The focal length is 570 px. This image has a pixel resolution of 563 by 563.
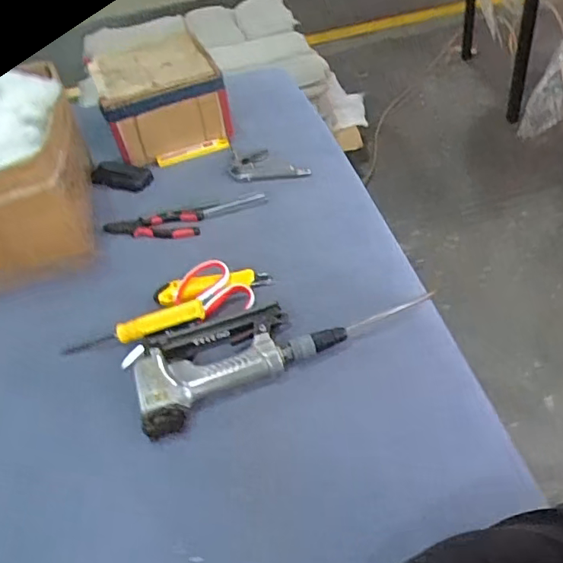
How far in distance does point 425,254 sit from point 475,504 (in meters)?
1.395

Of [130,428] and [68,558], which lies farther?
[130,428]

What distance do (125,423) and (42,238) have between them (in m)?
0.324

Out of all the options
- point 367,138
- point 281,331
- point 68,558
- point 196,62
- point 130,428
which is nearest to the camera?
point 68,558

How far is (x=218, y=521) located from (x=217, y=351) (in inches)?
8.27

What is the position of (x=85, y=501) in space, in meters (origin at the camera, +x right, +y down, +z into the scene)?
(-0.202, 0.227, 0.584)

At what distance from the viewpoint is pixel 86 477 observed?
601 millimetres

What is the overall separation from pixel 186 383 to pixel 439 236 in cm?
146.8

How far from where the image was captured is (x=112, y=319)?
0.879 m

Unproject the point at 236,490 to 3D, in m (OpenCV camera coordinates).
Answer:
(-0.045, 0.213, 0.579)

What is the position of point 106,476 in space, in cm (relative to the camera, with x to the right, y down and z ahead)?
(-18.6, 20.7, 60.1)

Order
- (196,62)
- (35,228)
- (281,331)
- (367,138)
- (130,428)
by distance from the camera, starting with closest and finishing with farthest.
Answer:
(130,428), (281,331), (35,228), (196,62), (367,138)

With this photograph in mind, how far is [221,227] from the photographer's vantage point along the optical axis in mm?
893

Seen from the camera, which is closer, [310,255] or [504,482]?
[504,482]

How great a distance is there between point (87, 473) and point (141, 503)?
0.075 metres

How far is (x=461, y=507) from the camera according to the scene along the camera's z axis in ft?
1.824

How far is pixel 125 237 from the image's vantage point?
90.6 cm

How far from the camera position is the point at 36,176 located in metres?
0.738

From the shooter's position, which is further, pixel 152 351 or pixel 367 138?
pixel 367 138

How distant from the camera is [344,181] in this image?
93.5cm

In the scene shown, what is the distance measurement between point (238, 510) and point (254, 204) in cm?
51.3

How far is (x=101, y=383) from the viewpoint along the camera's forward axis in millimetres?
685

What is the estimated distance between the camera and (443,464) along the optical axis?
59.0 cm
